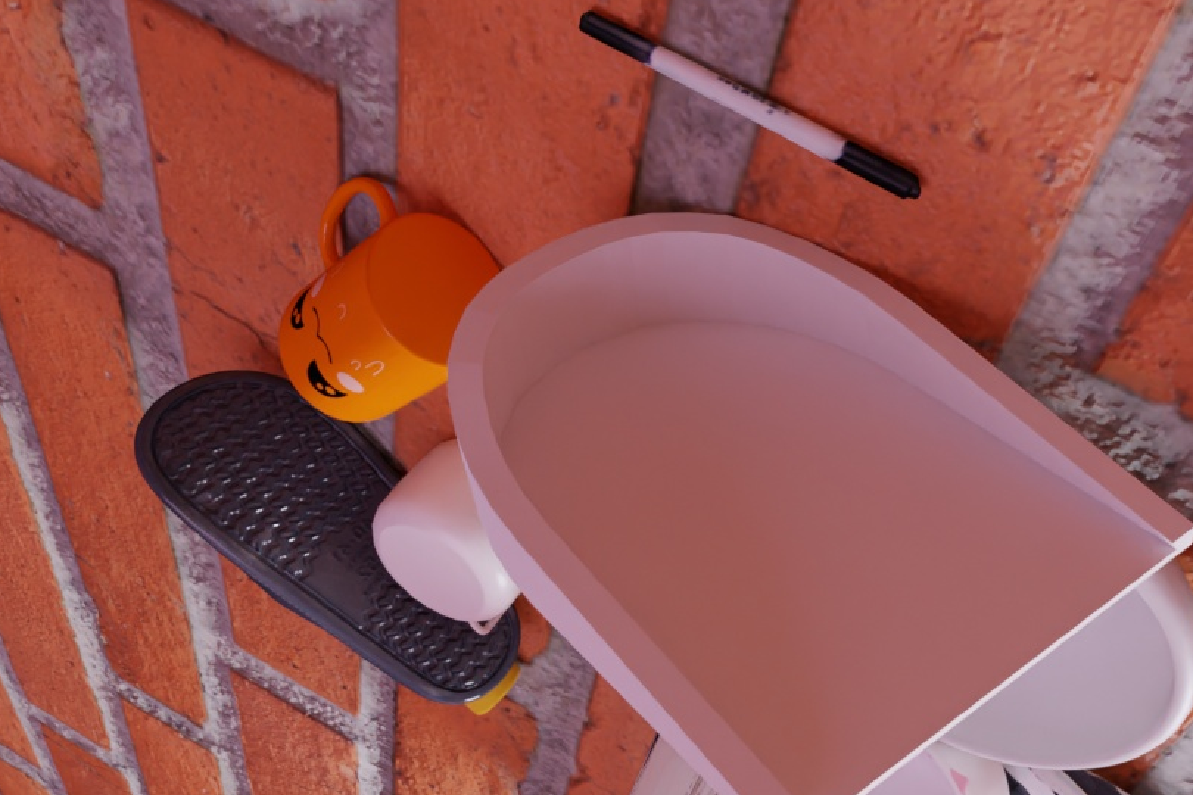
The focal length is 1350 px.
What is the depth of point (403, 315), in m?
0.635
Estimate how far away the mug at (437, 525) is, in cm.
78.6
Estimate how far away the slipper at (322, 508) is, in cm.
84.3
